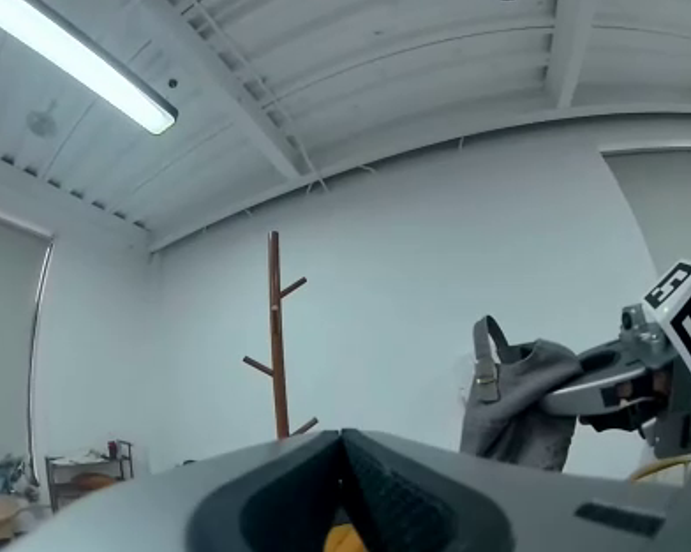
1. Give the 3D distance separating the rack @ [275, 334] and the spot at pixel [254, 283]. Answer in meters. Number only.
1.45
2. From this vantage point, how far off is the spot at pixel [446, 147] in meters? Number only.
1.81
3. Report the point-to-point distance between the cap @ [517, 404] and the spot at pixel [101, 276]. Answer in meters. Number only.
3.13
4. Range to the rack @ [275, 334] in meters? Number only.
0.68
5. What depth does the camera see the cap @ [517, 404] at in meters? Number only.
0.20
